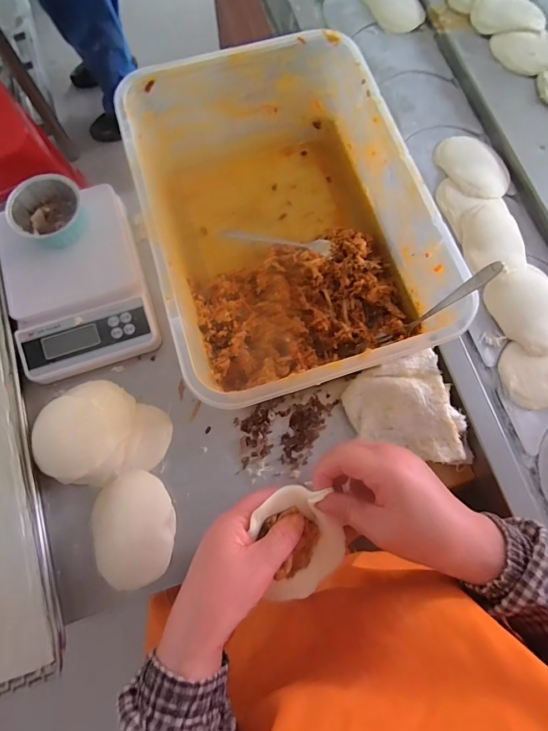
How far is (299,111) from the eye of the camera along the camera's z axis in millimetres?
504

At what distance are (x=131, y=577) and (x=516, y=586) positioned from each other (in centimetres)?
33.6

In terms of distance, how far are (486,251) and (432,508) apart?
12.70 inches

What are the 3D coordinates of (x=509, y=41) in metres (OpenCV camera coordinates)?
(0.326, -0.449, 0.526)

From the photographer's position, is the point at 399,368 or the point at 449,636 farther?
the point at 399,368

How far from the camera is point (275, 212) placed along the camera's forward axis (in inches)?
20.20

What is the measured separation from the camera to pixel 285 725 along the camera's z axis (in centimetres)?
23.0

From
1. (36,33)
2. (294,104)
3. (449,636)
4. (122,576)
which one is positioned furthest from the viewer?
(36,33)

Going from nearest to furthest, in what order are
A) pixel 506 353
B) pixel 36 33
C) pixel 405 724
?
1. pixel 405 724
2. pixel 506 353
3. pixel 36 33

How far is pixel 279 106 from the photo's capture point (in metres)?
0.494

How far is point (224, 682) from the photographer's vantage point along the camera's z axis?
0.259 metres

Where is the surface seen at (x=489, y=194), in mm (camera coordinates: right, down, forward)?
(265, -211, 468)

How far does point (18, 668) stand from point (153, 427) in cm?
23.7

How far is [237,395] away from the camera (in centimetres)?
32.9

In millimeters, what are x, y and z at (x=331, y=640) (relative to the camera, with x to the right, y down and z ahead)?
(44, 208, 287)

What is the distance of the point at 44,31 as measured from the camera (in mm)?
1514

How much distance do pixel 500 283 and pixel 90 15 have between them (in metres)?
1.425

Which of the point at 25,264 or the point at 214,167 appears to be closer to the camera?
the point at 25,264

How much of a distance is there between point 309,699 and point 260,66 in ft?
1.996

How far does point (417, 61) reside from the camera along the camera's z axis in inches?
21.51

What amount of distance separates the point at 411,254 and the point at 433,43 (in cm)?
38.9

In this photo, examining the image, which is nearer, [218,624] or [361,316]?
[218,624]

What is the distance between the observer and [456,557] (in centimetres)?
25.9
